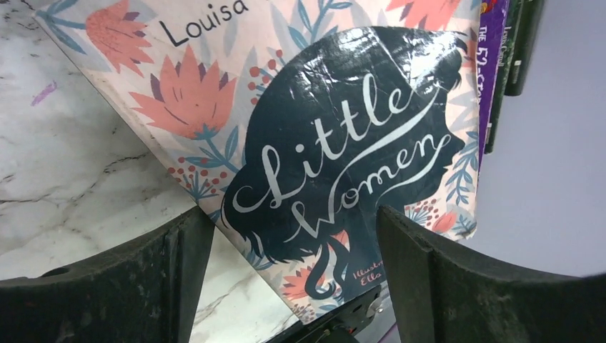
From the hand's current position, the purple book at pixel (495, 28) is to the right.
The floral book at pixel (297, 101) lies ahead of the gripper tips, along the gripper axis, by 1.4 cm.
